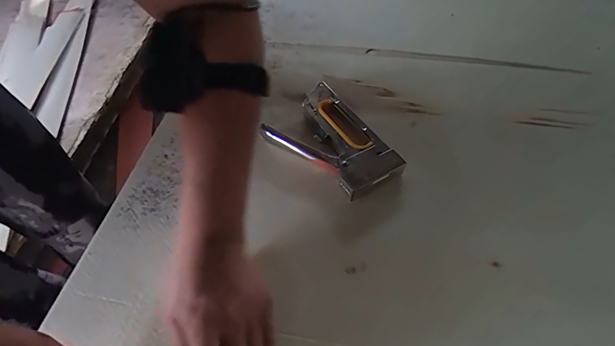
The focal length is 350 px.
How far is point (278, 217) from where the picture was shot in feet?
1.301

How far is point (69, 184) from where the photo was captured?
0.568 meters

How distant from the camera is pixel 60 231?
597mm

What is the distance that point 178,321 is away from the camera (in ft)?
0.917

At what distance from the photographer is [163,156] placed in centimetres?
43.9

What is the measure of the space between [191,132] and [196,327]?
16.1 cm

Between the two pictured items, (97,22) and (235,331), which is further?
(97,22)

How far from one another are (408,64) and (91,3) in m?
1.804

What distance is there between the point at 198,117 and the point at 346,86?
296mm

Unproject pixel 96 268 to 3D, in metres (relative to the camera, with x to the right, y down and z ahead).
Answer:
(-0.212, 0.096, 0.350)

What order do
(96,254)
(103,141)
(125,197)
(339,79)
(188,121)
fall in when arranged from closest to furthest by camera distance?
(188,121)
(96,254)
(125,197)
(339,79)
(103,141)

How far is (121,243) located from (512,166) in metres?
0.543

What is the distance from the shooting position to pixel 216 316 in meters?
0.269

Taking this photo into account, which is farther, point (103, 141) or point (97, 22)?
point (97, 22)

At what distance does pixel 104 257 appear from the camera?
357 mm

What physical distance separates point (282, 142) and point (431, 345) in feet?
0.927

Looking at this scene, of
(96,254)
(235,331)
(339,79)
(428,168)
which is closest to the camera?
(235,331)

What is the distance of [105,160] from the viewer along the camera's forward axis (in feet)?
4.113

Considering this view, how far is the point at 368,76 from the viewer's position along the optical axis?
21.60 inches

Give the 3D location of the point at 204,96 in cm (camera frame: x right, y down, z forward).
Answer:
(-8.8, -6.6, 29.7)

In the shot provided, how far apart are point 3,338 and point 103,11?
6.170 feet

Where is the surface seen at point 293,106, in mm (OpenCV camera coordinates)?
(-19, -94, 492)

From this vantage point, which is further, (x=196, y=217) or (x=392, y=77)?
(x=392, y=77)
